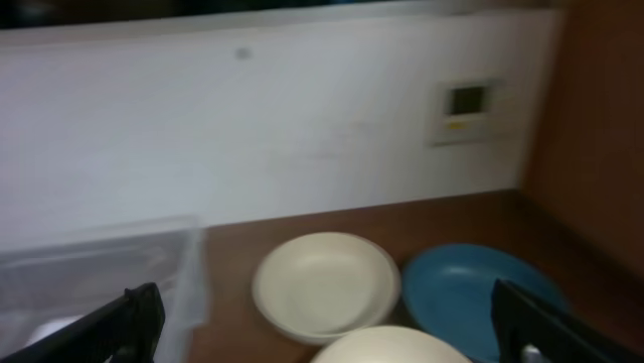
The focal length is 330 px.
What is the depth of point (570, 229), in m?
0.61
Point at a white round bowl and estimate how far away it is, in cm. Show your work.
Location: (327, 278)
Edges: (258, 310), (391, 260)
Size in pixels = sqrt((391 - 258)^2 + (310 - 260)^2) = 142 px
Physical size: about 21.2 cm
Depth = focal length * physical size / size in pixels = 330 * 21.2 / 142 = 49.3 cm
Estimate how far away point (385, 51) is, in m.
0.57
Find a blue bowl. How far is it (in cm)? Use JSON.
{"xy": [450, 276], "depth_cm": 51.8}
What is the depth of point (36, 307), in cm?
50.5
